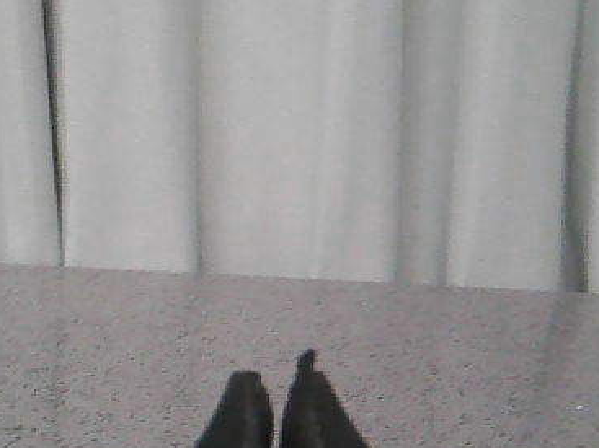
Prompt: I need to know: is point (510, 61) over 27 cm from the camera? Format: JSON
Response: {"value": true}

Prompt: Which of these two is further from the camera: point (13, 272), point (547, 385)? Format: JSON
Response: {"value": "point (13, 272)"}

Prompt: Find the distance between point (327, 383) and the camera. Measure in centimetres. Format: JSON
Response: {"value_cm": 10.8}

Prompt: What's the distance from my viewpoint to point (568, 134), in centimetres? Format: JSON
Response: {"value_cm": 65.8}

Prompt: camera to point (537, 152) distance pls
Measure in centimetres. Format: JSON
Response: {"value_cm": 63.9}

Prompt: Tell me how far into the scene point (523, 119) sits, measured from the camera. Measure in centimetres. Format: JSON
Response: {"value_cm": 62.8}

